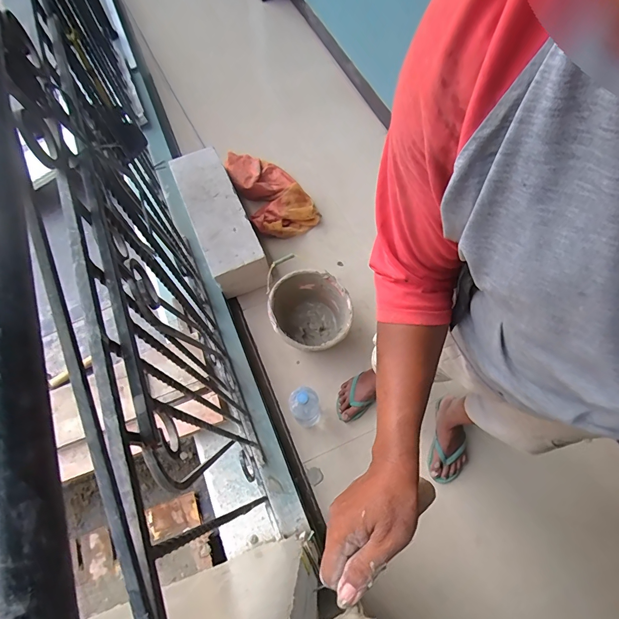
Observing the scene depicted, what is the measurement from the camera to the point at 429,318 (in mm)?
418

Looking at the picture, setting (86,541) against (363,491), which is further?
(86,541)

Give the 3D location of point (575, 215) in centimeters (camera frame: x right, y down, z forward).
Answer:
(15.1, -5.4, 20.5)

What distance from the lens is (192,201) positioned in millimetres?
1381

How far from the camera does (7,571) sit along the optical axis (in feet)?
0.614

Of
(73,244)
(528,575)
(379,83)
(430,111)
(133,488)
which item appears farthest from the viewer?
(379,83)

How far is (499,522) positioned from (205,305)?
1189 millimetres

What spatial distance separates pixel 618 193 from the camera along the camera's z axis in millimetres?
184

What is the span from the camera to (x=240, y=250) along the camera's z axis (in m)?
1.292

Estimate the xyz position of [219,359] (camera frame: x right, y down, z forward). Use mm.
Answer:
(-270, 149, 1088)

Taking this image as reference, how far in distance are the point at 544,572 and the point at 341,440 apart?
0.686 meters

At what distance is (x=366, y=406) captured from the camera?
1213 millimetres

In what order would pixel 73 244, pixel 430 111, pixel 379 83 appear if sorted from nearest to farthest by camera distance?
pixel 430 111, pixel 73 244, pixel 379 83

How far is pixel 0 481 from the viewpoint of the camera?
0.671ft

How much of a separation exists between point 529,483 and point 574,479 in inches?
5.06

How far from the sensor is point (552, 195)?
0.207 m

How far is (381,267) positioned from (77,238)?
0.379 m

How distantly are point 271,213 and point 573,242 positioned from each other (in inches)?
54.61

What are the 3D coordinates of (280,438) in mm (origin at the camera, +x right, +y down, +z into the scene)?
(-97, 430, 1208)

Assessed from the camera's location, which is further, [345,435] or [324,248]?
[324,248]

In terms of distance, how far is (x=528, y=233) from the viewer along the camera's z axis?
8.98 inches

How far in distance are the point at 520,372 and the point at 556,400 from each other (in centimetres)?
4.4
